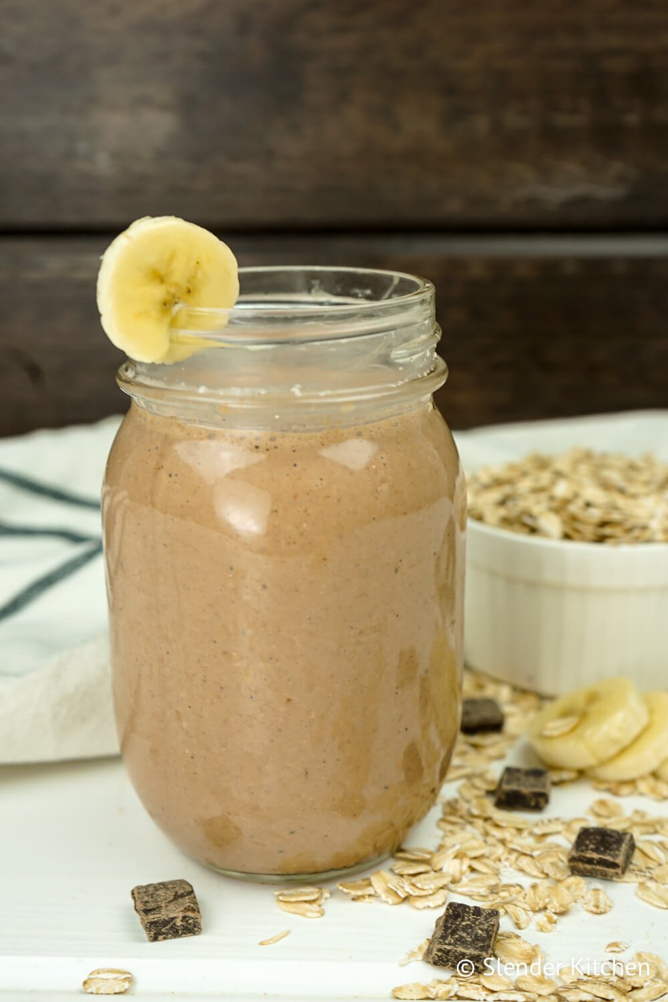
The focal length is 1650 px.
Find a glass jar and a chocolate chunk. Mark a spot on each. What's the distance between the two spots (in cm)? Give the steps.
Glass jar: pixel (288, 573), depth ~ 34.9 cm
Chocolate chunk: pixel (168, 910), depth ~ 36.4 cm
Difference in the image plane ~ 8.0 cm
Depth difference = 36.4 - 34.9 = 1.5 cm
Distance = sqrt(difference in the image plane**2 + depth difference**2) = sqrt(8.0**2 + 1.5**2) = 8.1 cm
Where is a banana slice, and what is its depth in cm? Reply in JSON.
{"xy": [161, 284], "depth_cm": 34.9}
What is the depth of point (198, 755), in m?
0.368
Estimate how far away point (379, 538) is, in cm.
35.4
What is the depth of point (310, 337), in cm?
34.9
